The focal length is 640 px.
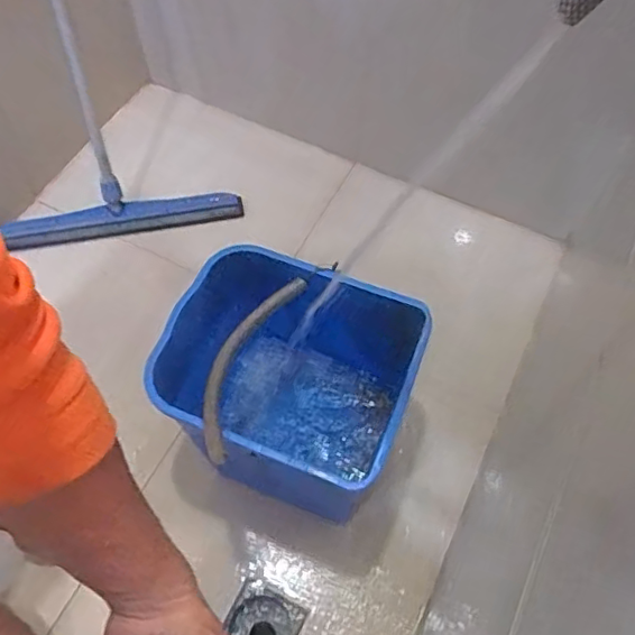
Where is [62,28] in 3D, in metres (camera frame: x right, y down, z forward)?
(-0.440, -0.498, 1.100)

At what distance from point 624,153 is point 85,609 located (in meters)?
1.143

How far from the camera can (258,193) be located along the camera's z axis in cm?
152.5

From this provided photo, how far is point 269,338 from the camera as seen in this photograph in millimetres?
1185

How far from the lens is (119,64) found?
1315mm

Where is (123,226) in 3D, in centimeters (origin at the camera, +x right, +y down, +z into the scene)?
(-41.7, -19.7, 137.5)

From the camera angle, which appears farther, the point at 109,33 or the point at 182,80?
the point at 182,80

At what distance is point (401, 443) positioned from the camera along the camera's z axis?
115.7cm

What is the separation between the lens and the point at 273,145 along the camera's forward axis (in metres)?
1.529

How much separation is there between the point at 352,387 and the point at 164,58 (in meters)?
0.902

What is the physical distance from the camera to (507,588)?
102.0 cm

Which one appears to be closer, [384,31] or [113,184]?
[384,31]

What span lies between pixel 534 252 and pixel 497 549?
1.893 ft

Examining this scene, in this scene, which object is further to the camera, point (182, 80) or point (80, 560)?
point (182, 80)

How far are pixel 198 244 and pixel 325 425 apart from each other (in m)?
0.501

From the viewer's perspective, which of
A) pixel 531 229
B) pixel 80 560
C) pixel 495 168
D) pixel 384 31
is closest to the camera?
pixel 80 560

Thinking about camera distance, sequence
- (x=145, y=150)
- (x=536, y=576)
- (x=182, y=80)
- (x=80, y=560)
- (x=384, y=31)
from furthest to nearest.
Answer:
(x=145, y=150)
(x=182, y=80)
(x=536, y=576)
(x=384, y=31)
(x=80, y=560)

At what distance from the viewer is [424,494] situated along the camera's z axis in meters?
1.113

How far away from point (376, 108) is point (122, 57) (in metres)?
0.550

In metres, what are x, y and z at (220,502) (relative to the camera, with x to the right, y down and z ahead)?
(-0.168, 0.319, 1.104)

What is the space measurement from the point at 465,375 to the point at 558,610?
0.420 m

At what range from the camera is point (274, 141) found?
5.008 ft

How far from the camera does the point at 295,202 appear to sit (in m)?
1.491
